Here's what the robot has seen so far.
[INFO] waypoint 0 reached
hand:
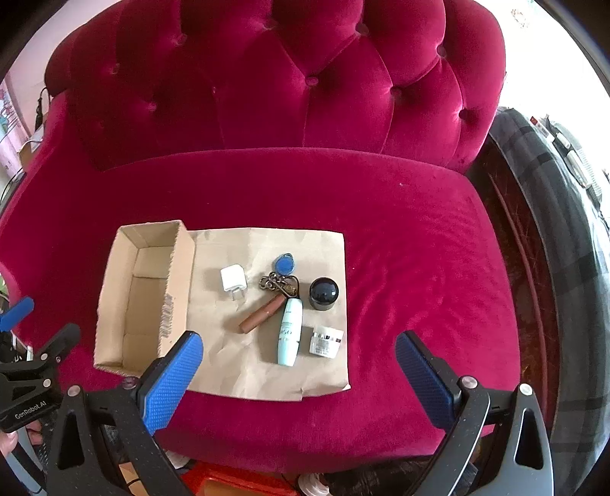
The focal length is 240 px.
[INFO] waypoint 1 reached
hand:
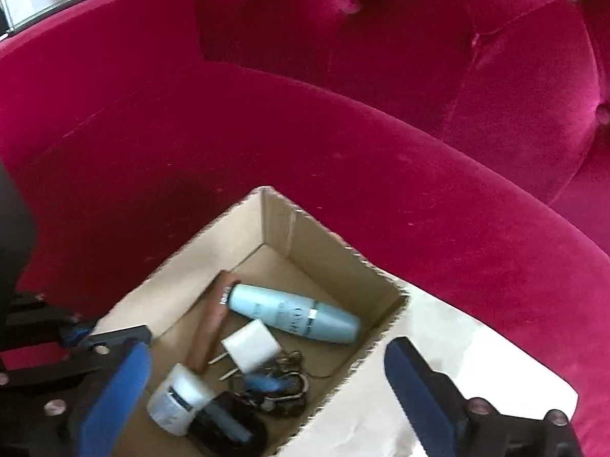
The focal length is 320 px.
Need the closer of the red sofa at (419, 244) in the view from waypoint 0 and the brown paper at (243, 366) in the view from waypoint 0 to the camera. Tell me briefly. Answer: That's the brown paper.
